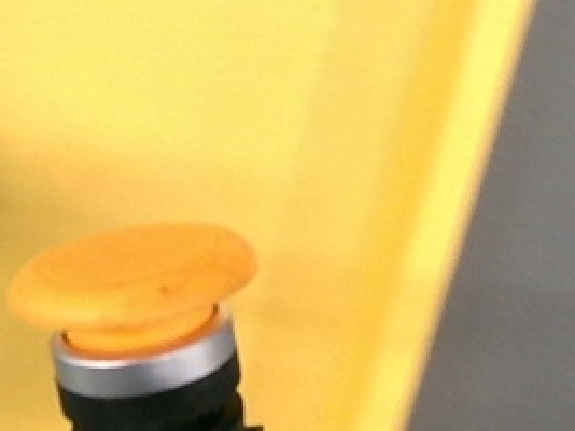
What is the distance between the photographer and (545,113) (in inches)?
11.54

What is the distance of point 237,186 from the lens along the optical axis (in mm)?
294

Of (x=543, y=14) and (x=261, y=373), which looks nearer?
(x=543, y=14)

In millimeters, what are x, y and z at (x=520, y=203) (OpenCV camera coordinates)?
(82, -4, 302)

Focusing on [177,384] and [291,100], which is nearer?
[177,384]

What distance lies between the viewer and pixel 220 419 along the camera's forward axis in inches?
5.19

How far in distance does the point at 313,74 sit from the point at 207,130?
0.04 m

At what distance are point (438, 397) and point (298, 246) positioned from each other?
0.08m

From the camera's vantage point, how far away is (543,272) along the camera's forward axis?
310 millimetres

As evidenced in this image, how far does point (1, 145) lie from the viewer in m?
0.29

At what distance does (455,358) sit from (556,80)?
0.11 meters

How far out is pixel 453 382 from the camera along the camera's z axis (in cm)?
32.1

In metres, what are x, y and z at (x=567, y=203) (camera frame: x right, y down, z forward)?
(0.098, -0.004, 0.303)

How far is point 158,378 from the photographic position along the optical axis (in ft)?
0.40

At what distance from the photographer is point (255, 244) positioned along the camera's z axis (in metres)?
0.30

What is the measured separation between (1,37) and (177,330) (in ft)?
0.61

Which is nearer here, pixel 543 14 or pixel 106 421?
pixel 106 421

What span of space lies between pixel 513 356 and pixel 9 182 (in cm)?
19.6

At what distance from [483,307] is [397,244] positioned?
0.05 m

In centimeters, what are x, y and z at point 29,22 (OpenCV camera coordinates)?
(-8.8, -6.5, 27.5)

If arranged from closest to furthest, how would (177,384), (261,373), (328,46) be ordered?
(177,384)
(328,46)
(261,373)

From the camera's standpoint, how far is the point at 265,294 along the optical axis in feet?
1.00

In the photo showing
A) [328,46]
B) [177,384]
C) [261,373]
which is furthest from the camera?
[261,373]
